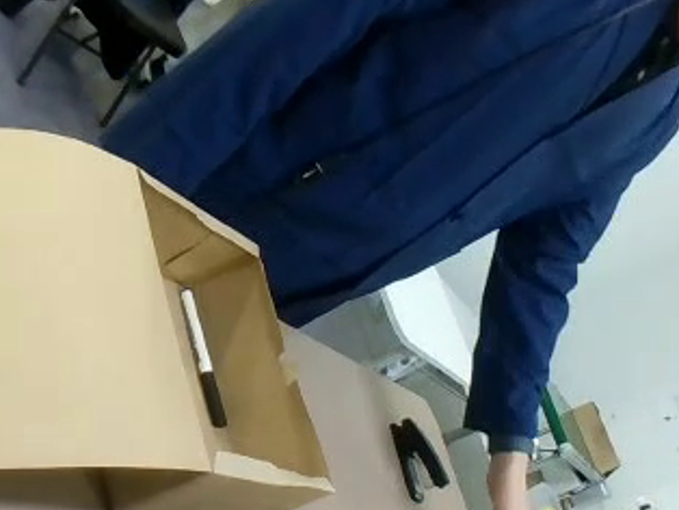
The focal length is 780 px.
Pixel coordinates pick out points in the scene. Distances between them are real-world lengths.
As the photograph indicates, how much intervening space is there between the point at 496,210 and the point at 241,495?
1.593ft

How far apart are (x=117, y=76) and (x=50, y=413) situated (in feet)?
7.057

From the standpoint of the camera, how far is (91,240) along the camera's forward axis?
1.591 feet

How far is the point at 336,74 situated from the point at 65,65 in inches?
69.98

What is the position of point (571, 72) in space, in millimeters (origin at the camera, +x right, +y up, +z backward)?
(236, 191, -768)

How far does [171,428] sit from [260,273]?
10.81 inches

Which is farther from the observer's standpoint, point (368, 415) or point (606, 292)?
point (606, 292)

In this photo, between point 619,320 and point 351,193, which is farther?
point 619,320

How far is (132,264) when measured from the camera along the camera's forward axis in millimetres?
500

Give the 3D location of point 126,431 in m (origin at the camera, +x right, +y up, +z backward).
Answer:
(-0.120, -0.097, -0.422)

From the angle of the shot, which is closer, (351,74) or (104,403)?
(104,403)

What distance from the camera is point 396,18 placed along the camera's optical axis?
757 millimetres

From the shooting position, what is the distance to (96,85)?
2.441 meters

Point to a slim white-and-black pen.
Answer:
(202, 357)

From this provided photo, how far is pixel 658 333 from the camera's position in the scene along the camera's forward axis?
3.492 metres

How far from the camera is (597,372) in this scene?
3.570 meters

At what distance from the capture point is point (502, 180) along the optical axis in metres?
0.854

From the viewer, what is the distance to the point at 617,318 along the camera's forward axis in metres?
3.625
